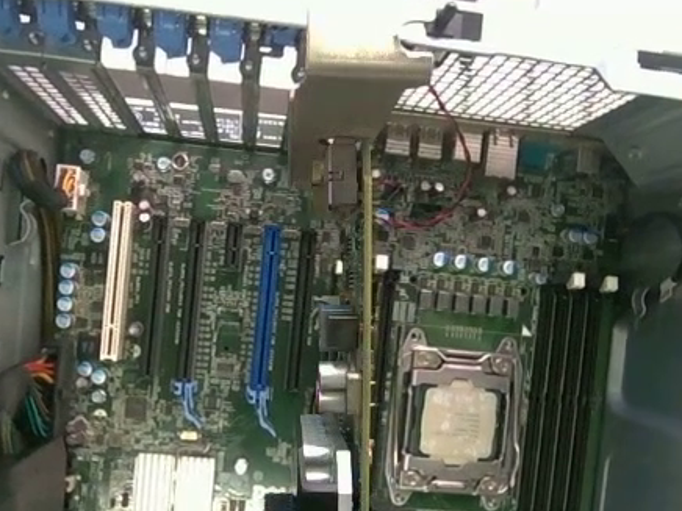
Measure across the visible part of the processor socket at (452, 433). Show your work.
Real span ≈ 8.2 cm
Edge pixels: (450, 493), (455, 351)
Span in pixels = √((455 - 450)² + (493 - 351)²) = 142 px
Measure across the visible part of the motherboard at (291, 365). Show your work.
Real span ≈ 31.0 cm
Edge pixels: (60, 360), (601, 373)
Span in pixels = √((601 - 60)² + (373 - 360)²) = 541 px
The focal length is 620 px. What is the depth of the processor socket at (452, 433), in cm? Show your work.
Distance from the camera = focal length · real span / span in pixels = 620 · 8.2 / 142 = 35.8 cm
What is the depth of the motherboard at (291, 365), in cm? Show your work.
Distance from the camera = focal length · real span / span in pixels = 620 · 31.0 / 541 = 35.5 cm
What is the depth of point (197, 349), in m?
0.346
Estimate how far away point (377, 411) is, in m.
0.354
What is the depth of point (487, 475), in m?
0.358
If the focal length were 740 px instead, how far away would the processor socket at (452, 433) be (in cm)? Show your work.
Distance from the camera = focal length · real span / span in pixels = 740 · 8.2 / 142 = 42.7 cm
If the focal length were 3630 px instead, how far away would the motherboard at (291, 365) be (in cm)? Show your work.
Distance from the camera = focal length · real span / span in pixels = 3630 · 31.0 / 541 = 208.0 cm
